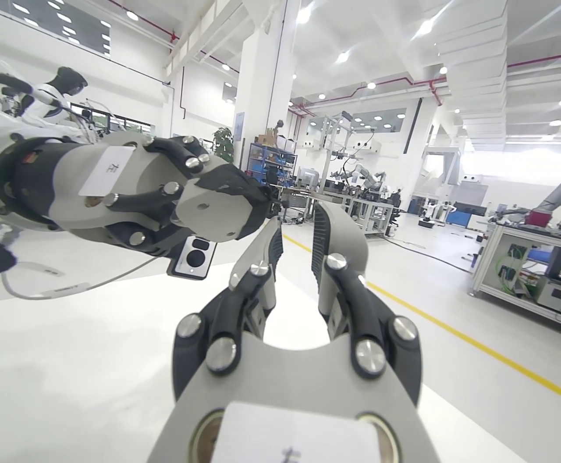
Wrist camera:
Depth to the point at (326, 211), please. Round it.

It's 4 inches away.

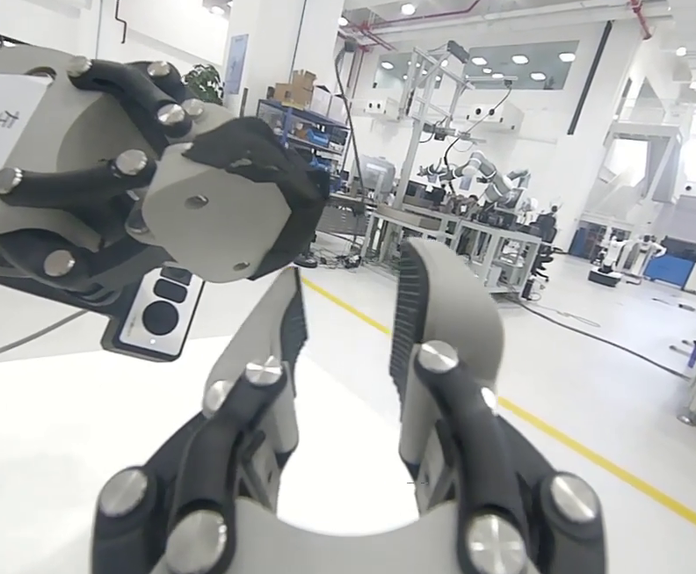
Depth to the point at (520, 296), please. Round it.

It's 186 inches away.

